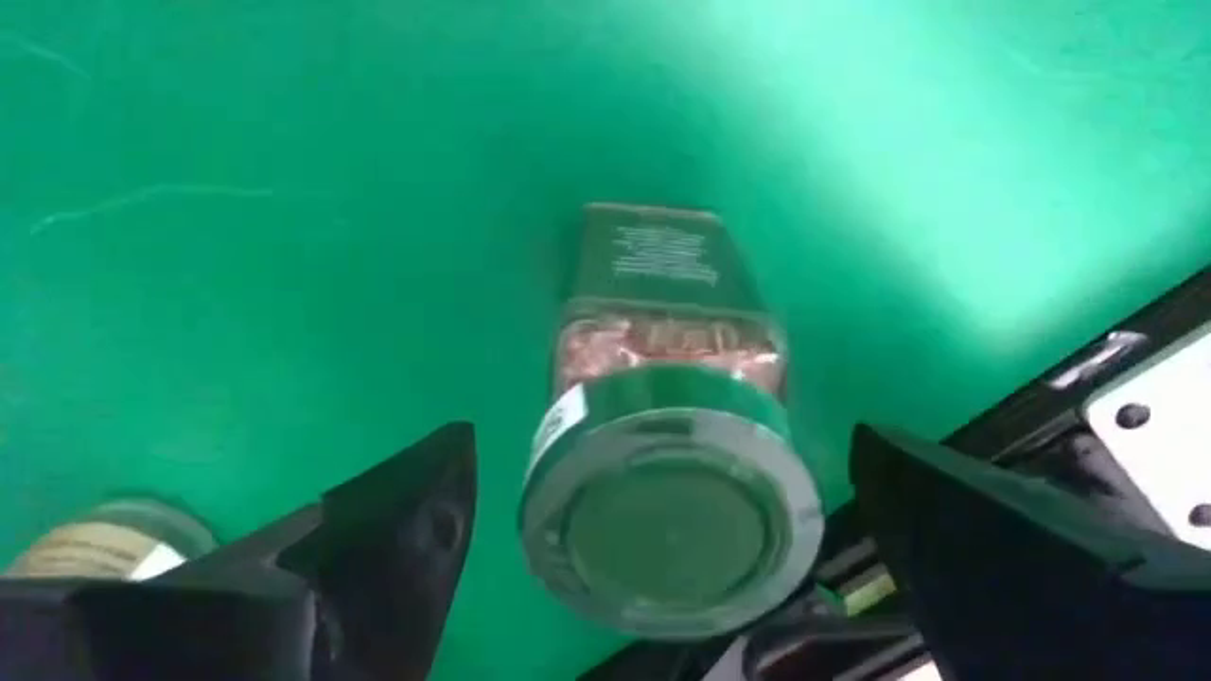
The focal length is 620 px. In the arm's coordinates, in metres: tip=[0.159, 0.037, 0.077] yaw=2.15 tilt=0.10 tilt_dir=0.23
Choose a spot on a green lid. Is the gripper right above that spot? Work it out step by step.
Green lid: pixel (666, 507)
Spot straight below the gripper: (668, 448)
Offset right in the image ≈ -0.001 m
Offset up in the image ≈ 0.006 m (as if seen from straight overhead; perspective puts the point's pixel below the landing spot)
Image right, in the arm's axes = (cos(yaw), sin(yaw)) = (cos(2.15), sin(2.15)) = (-0.547, 0.837)
Image up, in the arm's axes = (-sin(yaw), cos(yaw)) = (-0.837, -0.547)
Move = offset right · image right + offset up · image up = -0.001 · (-0.547, 0.837) + 0.006 · (-0.837, -0.547) = (-0.004, -0.004) m
Target = tip + move = (0.159, 0.037) + (-0.004, -0.004) = (0.155, 0.033) m
Distance to move = √((-0.004)² + (-0.004)²) = 0.006 m
Lined up (within 0.02 m)? 0.006 < 0.02, so yes
